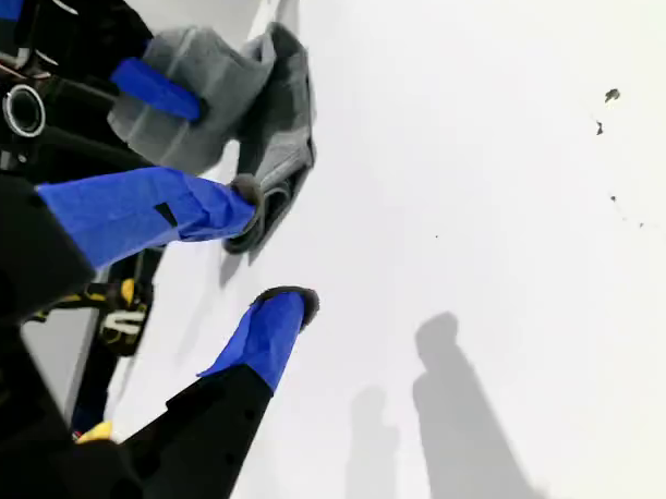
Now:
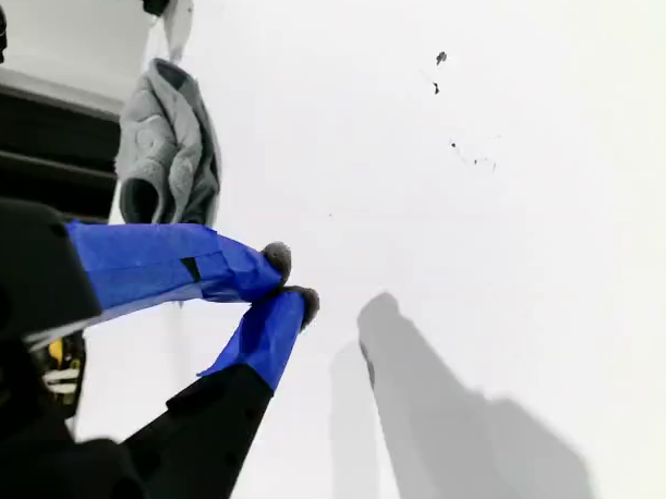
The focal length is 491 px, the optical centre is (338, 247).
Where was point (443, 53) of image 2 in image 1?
[615, 91]
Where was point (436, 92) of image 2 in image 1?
[599, 132]
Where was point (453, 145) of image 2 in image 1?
[613, 199]
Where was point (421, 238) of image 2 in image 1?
[551, 294]
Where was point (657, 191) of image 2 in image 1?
out of view
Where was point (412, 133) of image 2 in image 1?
[559, 174]
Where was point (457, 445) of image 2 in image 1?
out of view
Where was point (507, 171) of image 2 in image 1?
out of view
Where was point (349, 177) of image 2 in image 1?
[470, 205]
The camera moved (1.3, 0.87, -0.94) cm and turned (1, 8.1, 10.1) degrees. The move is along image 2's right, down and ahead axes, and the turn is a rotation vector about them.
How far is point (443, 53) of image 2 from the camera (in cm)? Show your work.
Match in image 1: (615, 91)
Lens distortion: small
Without the rotation = (615, 91) rotated by (-1, -8.1, -10.1) degrees = (501, 72)
Parallax in x = 501 - 443 = 58 px
Pixels from centre = 501 - 338 = 163 px
Depth = (focal length × move right - pixels from centre × move ahead) / parallax = (491 × 1.3 - 163 × (-0.94)) / 58 = (638.3 - (-153.22)) / 58 = 791.52 / 58 = 13.6 cm
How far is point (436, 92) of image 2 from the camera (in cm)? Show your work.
Match in image 1: (599, 132)
Lens distortion: small
Without the rotation = (599, 132) rotated by (-1, -8.1, -10.1) degrees = (494, 112)
Parallax in x = 494 - 436 = 58 px
Pixels from centre = 494 - 338 = 156 px
Depth = (focal length × move right - pixels from centre × move ahead) / parallax = (491 × 1.3 - 156 × (-0.94)) / 58 = (638.3 - (-146.64)) / 58 = 784.94 / 58 = 13.5 cm
